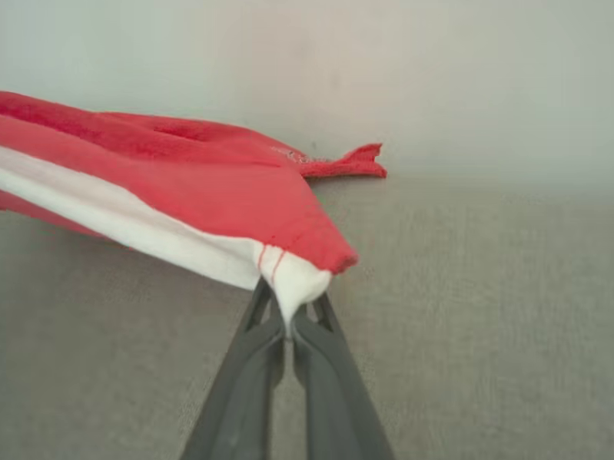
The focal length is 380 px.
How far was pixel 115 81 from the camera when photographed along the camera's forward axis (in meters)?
0.525

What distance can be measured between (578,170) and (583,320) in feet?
0.814

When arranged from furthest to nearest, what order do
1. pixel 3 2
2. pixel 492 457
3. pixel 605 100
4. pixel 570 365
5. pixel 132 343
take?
pixel 3 2, pixel 605 100, pixel 132 343, pixel 570 365, pixel 492 457

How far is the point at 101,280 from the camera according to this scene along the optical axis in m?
0.252

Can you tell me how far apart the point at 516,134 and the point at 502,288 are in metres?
0.230

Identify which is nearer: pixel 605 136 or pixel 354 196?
pixel 354 196

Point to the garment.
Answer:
[117, 167]

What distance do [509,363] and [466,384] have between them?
0.028m

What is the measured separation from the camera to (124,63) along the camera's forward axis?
1.631 ft

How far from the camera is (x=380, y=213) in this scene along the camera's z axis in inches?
11.30

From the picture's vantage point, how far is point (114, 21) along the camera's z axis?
460 millimetres

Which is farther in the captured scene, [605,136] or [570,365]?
[605,136]

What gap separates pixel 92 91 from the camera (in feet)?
1.808

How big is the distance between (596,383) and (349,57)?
1.145ft

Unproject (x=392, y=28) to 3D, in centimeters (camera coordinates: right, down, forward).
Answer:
(7.9, -18.8, 36.5)

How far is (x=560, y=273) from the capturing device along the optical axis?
0.776 feet

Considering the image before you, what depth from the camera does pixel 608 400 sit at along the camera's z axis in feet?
0.585

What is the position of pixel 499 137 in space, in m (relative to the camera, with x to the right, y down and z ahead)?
(0.200, -0.097, 0.400)
